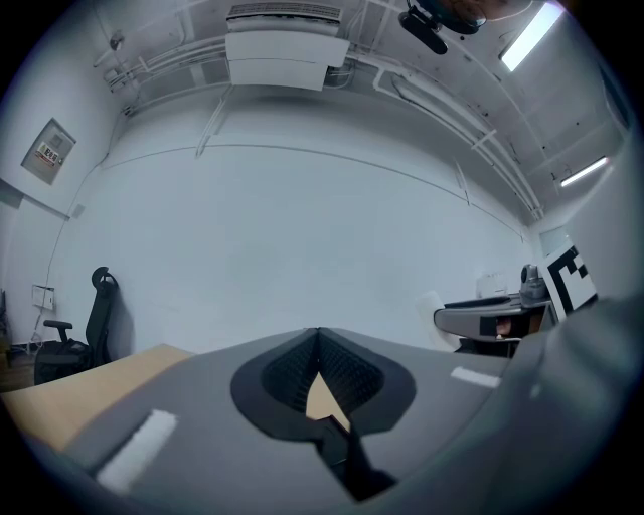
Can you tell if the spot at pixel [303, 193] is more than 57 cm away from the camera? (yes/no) yes
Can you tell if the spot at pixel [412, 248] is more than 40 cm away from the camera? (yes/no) yes
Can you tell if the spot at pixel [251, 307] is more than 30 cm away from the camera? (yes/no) yes
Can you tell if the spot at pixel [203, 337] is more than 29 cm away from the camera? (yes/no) yes
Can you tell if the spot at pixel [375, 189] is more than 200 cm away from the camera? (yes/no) no
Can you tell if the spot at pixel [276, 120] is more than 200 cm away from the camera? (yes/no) no
